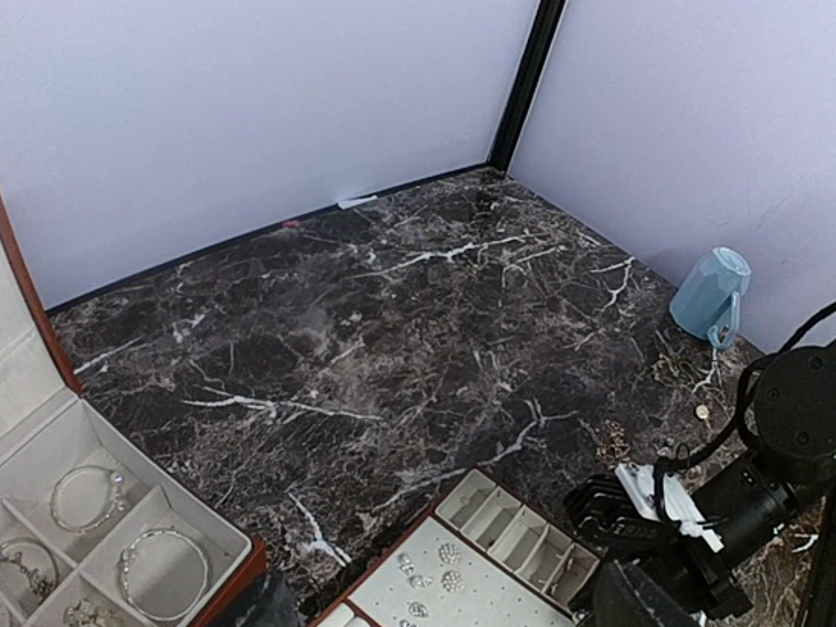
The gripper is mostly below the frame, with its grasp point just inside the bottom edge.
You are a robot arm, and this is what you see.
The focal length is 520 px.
Seen from the wrist camera, the box at (29, 430) is offset from the fingertips by 28cm to the left.
Seen from the wrist camera, the jewelry at (115, 504) is offset from the fingertips by 23cm to the left.
To be level with the box at (29, 430), the gripper must still advance 16cm.
The axial distance from the jaws to the jewelry at (115, 504) is 17cm.
